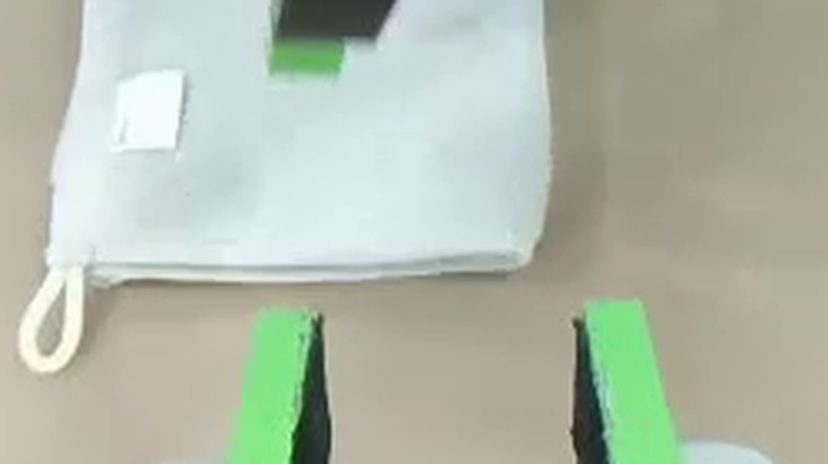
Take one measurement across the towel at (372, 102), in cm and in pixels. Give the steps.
Real span ~ 18.1 cm
Edges: (71, 102), (548, 102)
Span in the image = 548 - 71 = 477 px
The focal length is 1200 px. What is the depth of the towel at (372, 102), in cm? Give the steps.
Distance = focal length * real span / span in the image = 1200 * 18.1 / 477 = 45.5 cm
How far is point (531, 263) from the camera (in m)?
0.404
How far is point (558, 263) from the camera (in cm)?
40.4
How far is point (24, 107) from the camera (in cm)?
44.7
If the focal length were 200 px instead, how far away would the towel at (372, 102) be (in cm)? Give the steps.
Distance = focal length * real span / span in the image = 200 * 18.1 / 477 = 7.6 cm
